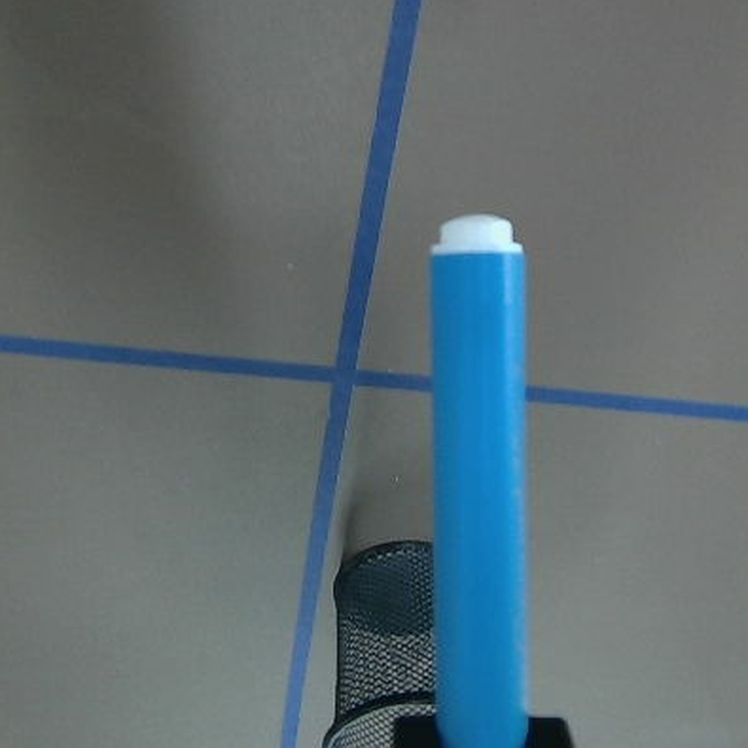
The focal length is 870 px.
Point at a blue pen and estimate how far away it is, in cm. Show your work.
Position in the image: (476, 256)
Edges: (435, 482), (522, 481)
Size in the image = √((522 - 435)² + (482 - 481)²) = 87 px
Physical size ≈ 1.3 cm
Depth = focal length · physical size / size in the image = 870 · 1.3 / 87 = 13.0 cm
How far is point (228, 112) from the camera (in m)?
0.344
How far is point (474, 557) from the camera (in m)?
0.123
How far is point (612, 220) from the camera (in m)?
0.379
